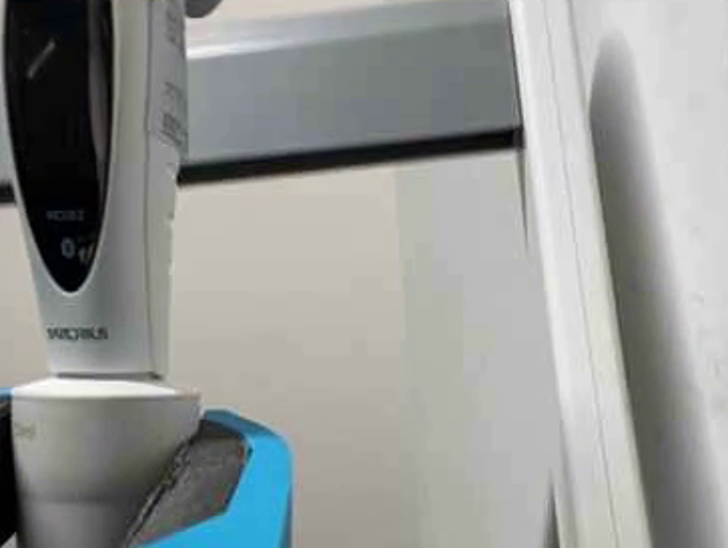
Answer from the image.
Q: Compare the depth of the spot at pixel (420,292) and the spot at pixel (275,49). Which is farther?
A: spot at pixel (420,292)
Q: Need depth of the spot at pixel (201,61) from the camera. I need it in meters. Just the number.
A: 0.297
Q: For this image, determine the depth of the spot at pixel (526,163). I need it in meters. Just the number.
A: 0.284
